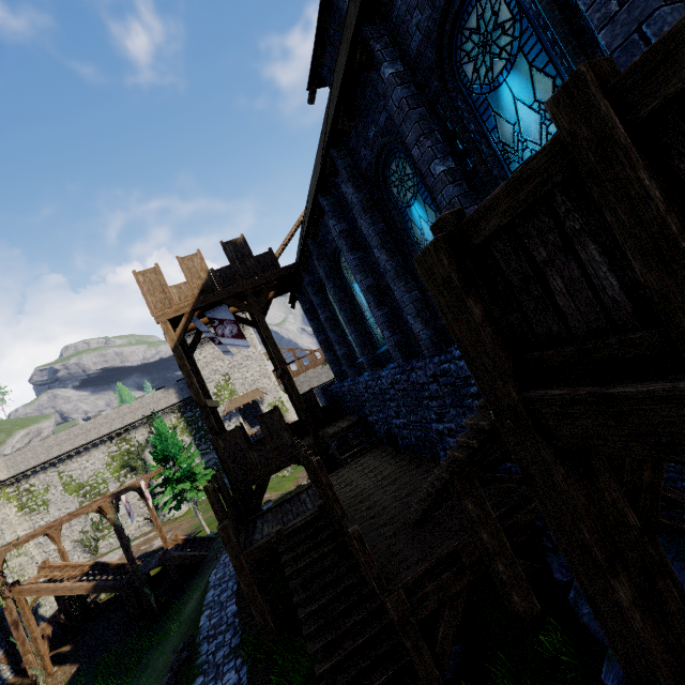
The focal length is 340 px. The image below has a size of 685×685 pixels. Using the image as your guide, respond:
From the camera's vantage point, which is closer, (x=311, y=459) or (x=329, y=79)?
(x=311, y=459)

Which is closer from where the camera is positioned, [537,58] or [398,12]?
[537,58]

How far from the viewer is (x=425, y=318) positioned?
8555 mm

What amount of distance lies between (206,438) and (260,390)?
10.4 meters

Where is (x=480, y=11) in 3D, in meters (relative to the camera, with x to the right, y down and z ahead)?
(1.85, -4.46, 4.61)

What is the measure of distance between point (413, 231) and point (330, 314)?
29.0ft

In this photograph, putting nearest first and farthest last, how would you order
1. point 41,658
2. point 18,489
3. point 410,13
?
1. point 410,13
2. point 41,658
3. point 18,489

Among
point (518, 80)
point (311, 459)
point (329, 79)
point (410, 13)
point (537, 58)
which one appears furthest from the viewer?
point (329, 79)

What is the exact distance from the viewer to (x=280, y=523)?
36.3 feet

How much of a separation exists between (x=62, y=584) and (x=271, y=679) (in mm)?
19836

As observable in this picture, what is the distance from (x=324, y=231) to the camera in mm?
12758

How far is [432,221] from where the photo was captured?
7.21m

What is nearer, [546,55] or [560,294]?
[560,294]

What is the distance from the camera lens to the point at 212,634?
12.0m

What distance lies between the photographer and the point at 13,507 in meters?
41.9

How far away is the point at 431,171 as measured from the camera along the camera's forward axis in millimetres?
5934

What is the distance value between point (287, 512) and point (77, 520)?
156 feet

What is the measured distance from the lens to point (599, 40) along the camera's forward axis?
138 inches

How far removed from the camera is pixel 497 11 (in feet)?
14.5

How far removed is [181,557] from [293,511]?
1603 centimetres

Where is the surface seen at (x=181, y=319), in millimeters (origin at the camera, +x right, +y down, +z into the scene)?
(-7716, -1102, 16406)

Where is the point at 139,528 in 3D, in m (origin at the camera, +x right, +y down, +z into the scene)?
(-26.39, 24.16, 44.56)

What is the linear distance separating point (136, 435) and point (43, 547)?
629 inches
